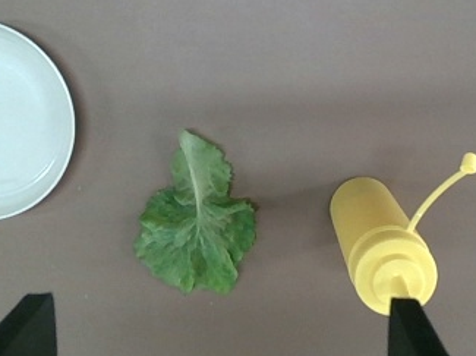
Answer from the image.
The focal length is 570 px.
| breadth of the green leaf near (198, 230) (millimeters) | 113 |
